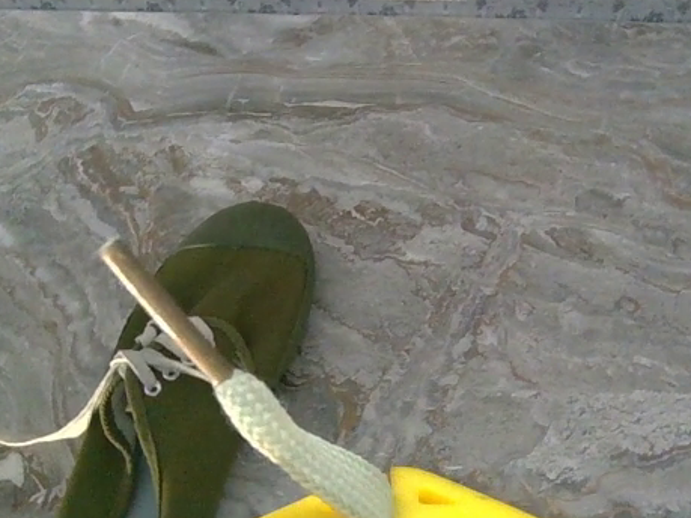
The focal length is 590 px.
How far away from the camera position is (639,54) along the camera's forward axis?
45.4cm

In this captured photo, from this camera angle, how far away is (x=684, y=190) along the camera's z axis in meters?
0.382

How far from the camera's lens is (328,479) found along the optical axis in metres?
0.070

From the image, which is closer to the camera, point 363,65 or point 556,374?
point 556,374

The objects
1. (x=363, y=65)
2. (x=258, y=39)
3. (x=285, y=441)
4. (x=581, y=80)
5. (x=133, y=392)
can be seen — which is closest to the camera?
(x=285, y=441)

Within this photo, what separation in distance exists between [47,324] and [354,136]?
249mm

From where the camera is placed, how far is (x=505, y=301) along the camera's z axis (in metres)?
0.358

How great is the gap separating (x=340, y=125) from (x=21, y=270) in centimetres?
25.0

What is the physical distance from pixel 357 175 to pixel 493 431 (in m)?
0.203

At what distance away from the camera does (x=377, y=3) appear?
0.528 metres

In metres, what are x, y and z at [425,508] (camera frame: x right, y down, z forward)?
(0.011, 0.033, 0.076)

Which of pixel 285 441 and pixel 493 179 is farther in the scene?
pixel 493 179

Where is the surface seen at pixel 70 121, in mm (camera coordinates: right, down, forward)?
(-225, -113, 498)

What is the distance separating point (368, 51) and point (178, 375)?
0.322m

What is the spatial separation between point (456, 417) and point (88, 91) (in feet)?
1.347

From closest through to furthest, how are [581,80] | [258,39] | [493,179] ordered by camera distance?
1. [493,179]
2. [581,80]
3. [258,39]

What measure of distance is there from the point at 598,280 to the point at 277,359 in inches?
7.92

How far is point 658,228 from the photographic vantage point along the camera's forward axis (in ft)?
1.213

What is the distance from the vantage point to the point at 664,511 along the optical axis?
0.283m

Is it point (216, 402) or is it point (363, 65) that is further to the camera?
point (363, 65)

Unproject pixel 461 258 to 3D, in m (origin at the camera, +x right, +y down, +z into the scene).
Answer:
(0.075, 0.000, 0.379)

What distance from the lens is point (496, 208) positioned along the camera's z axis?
0.395 metres

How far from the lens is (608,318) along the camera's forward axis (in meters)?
0.342
